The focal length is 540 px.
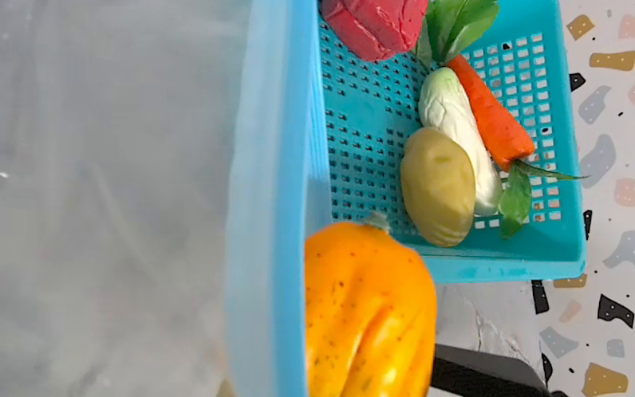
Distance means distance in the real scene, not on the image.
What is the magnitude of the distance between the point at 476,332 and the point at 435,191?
7.00 inches

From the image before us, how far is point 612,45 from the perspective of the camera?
2.082 feet

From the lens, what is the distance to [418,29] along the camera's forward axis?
41.1 cm

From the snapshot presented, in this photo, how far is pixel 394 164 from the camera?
17.88 inches

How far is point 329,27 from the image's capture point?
414 mm

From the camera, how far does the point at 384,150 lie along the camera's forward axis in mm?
447

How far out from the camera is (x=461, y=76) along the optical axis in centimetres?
50.5

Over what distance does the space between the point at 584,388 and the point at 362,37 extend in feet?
1.717

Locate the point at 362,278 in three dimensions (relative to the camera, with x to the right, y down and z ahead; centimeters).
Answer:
(0.9, 1.6, 11.0)

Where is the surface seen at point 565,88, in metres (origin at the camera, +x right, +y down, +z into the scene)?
(0.228, -0.092, 0.491)

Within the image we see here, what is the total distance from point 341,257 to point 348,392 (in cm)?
2.6

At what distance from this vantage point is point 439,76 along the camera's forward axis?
1.550ft

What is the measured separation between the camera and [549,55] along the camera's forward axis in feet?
1.644

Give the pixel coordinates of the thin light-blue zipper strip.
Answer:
(270, 140)
